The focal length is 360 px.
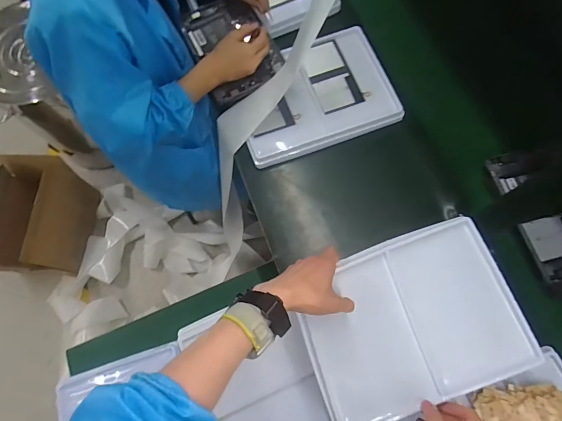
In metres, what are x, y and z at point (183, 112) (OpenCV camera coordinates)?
(-0.193, -0.193, 0.717)

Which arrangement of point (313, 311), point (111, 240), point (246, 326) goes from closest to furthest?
point (246, 326)
point (313, 311)
point (111, 240)

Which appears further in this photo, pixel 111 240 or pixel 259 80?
pixel 111 240

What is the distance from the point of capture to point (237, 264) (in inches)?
55.87

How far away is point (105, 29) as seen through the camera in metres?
0.534

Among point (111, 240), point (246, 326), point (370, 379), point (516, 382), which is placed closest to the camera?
point (246, 326)

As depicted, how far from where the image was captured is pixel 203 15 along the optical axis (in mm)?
825

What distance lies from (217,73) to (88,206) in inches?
38.08

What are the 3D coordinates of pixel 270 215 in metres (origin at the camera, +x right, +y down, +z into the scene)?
(-0.020, 0.010, 0.740)

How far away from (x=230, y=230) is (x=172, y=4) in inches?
26.15

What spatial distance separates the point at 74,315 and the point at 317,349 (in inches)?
46.13

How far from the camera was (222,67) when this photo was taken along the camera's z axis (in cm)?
70.5

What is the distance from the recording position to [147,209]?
144.1 centimetres

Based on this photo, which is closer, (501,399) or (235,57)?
(501,399)

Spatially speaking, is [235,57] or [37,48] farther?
[235,57]

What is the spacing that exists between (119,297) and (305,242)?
98.5cm

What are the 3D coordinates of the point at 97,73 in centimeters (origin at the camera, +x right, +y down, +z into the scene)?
(-29.1, -21.9, 57.7)

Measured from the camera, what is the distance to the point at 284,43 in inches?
31.37

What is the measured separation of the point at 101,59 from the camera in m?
0.563

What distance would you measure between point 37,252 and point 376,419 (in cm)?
122.5

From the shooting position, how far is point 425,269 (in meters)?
0.573

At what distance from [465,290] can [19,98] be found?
137.7 cm

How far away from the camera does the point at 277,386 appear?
0.685 metres
